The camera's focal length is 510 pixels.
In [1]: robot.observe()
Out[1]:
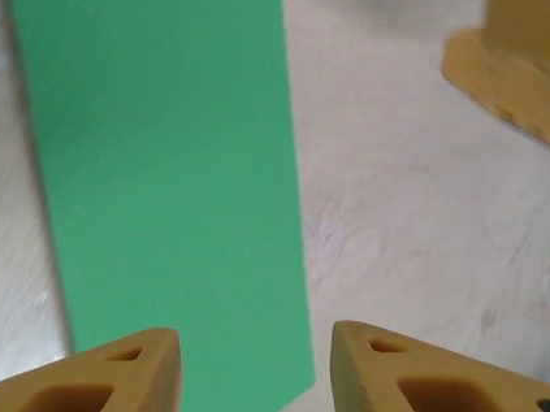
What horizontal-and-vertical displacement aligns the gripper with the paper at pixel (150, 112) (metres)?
Left 0.031 metres / up 0.018 metres
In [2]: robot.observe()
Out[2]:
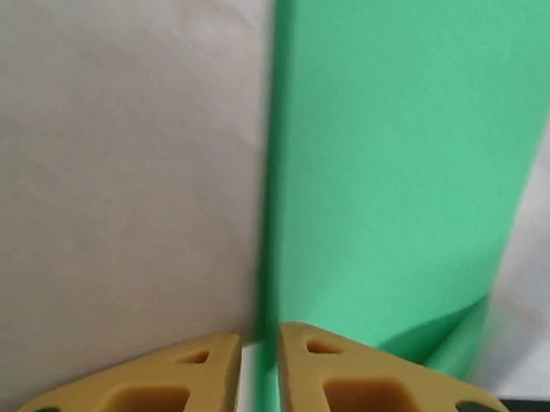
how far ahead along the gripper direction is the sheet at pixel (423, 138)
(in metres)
0.029 metres
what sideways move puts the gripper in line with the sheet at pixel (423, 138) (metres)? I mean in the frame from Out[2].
Right 0.036 metres
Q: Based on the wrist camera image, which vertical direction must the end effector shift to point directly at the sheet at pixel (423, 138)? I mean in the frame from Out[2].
Up
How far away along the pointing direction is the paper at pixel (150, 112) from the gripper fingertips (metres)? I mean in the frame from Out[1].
0.075 metres
